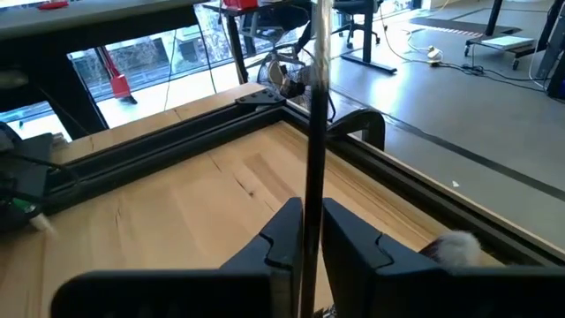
A person stands across from the camera looking straight at it. To that person, is the white fluffy tuft at (455, 249) on the right or left side of the black frame rail at (177, 140)? Return JSON.
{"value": "left"}

If the white fluffy tuft at (455, 249) were spun around to face directly away from the black frame rail at (177, 140), which side of the picture would it be facing, left or right? Return JSON.
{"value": "right"}

In a Cartesian frame with y pointing up over the image, would subtracting the y of the black frame rail at (177, 140) from the y of the white fluffy tuft at (455, 249) give a positive or negative number? Return JSON.
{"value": "negative"}

Printing this photo line by line beginning at the top, would the white fluffy tuft at (455, 249) start printing earlier than the black frame rail at (177, 140)? Return JSON.
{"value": "no"}

If depth keying removed only the more distant of the black frame rail at (177, 140) and the white fluffy tuft at (455, 249), would the white fluffy tuft at (455, 249) stay in the picture? Return JSON.
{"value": "yes"}

